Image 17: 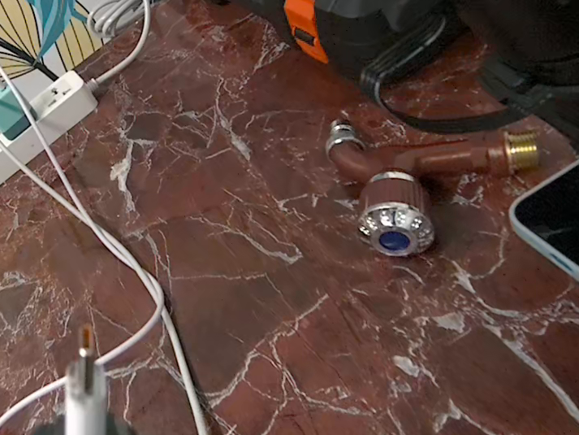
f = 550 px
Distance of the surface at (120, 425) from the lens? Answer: The distance from the camera to the surface at (120, 425) is 8.9 cm.
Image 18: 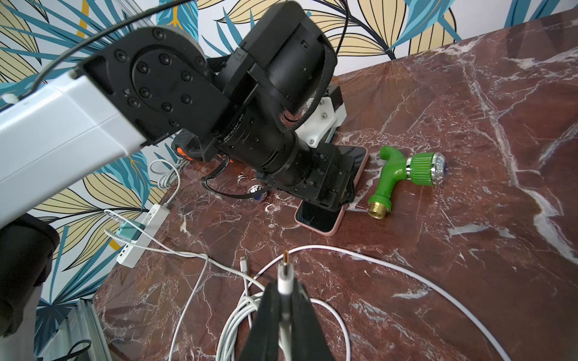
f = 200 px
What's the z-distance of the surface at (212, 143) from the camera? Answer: The surface at (212, 143) is at a depth of 17.7 cm.
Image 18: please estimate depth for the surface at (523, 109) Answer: Along the camera's viewing axis, the surface at (523, 109) is 25.0 cm out.
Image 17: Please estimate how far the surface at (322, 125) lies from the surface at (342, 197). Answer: The 3D distance between the surface at (322, 125) and the surface at (342, 197) comes to 7.0 cm.
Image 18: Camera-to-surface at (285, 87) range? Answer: The picture puts the surface at (285, 87) at a depth of 16.4 cm.
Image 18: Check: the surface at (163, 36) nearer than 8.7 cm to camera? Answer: no
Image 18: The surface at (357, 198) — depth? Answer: The surface at (357, 198) appears at a camera distance of 30.1 cm.
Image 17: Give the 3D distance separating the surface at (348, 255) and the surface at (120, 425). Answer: From the surface at (348, 255) to the surface at (120, 425) it is 29.5 cm.
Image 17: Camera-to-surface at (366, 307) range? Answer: The distance between the camera and the surface at (366, 307) comes out to 35.7 cm.
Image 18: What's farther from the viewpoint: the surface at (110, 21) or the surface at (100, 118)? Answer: Between the surface at (110, 21) and the surface at (100, 118), the one lying at greater depth is the surface at (110, 21).
